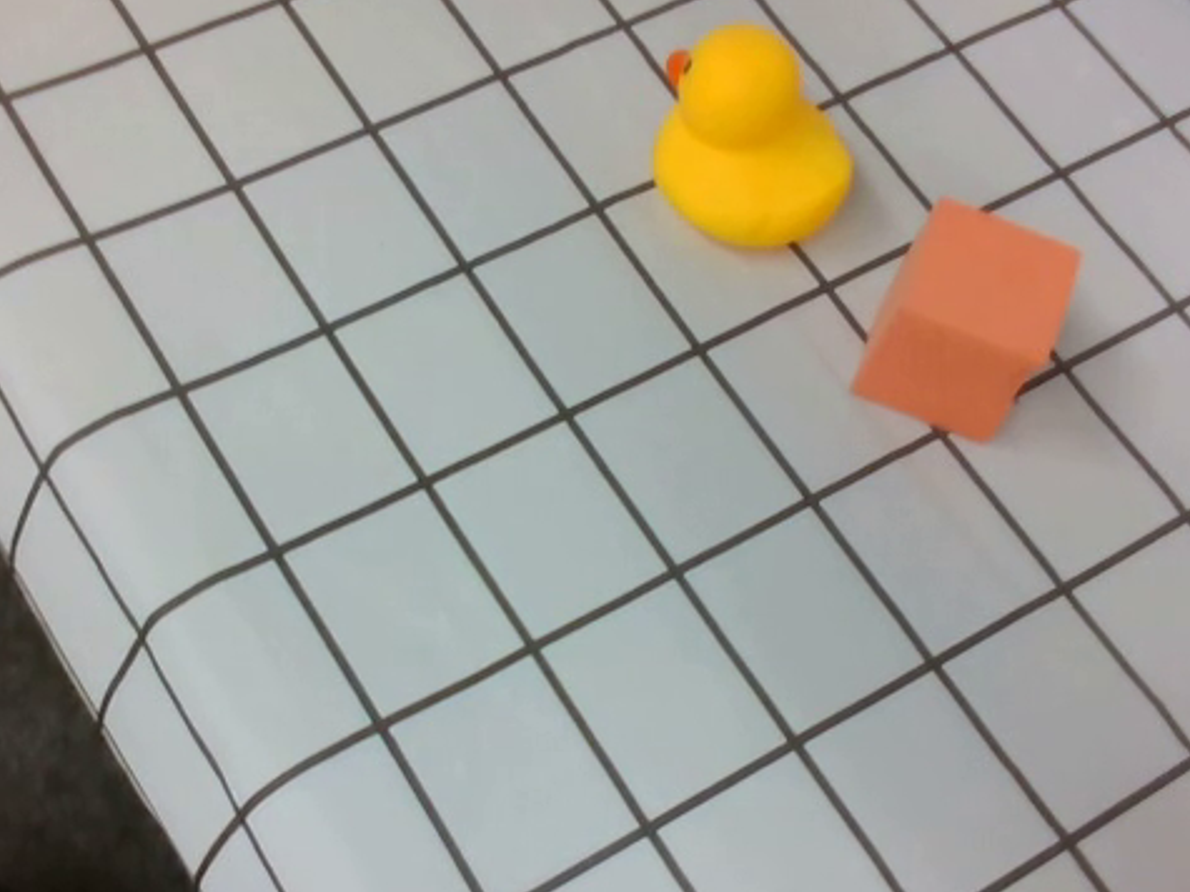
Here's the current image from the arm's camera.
[request] Does the orange cube fit in 50 mm of space side to side? Reply YES or NO.
[reply] YES.
[request] In the real world, how wide is the yellow duck in mm?
[reply] 41 mm.
[request] Tell me the distance between the orange cube @ column 970, row 311 and the yellow duck @ column 750, row 161. In mm, please.
[reply] 69 mm.
[request] Quick one: depth of the orange cube in mm?
[reply] 352 mm.
[request] Tell me how far into the scene the yellow duck sits, measured from the camera. In mm, please.
[reply] 381 mm.
